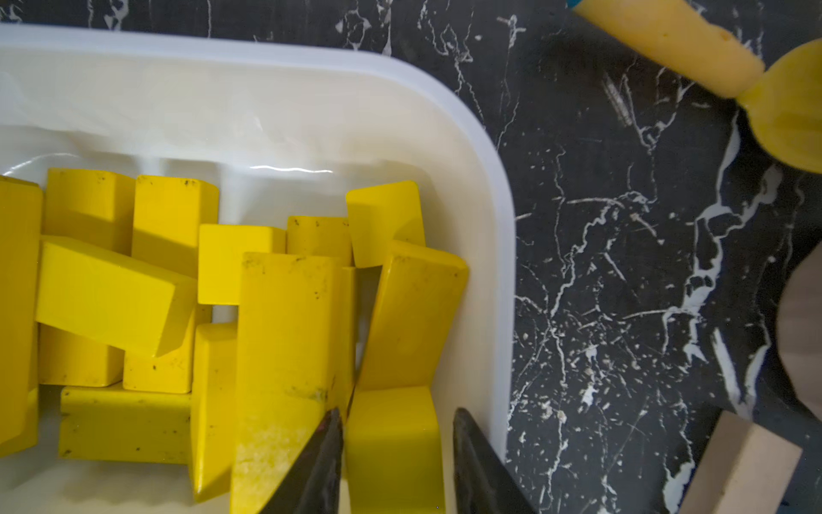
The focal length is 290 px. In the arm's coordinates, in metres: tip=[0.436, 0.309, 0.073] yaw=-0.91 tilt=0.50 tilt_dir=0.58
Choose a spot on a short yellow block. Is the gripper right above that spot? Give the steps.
Short yellow block: at (393, 449)
Where the gripper would land: (400, 425)
Error right in the image ≈ -0.002 m
Error up in the image ≈ -0.003 m
Image right, in the arm's axes = (cos(yaw), sin(yaw)) = (cos(-0.91), sin(-0.91)) = (0.614, -0.790)
Image up, in the arm's axes = (-sin(yaw), cos(yaw)) = (0.790, 0.614)
Move = error right × image right + error up × image up = -0.002 × (0.614, -0.790) + (-0.003) × (0.790, 0.614) = (-0.004, 0.000) m
Goal = tip + move = (0.436, 0.309) + (-0.004, 0.000) = (0.432, 0.309) m
Distance to move = √((-0.004)² + 0.000²) = 0.004 m
Lined up (within 0.02 m)? 0.004 < 0.02, so yes
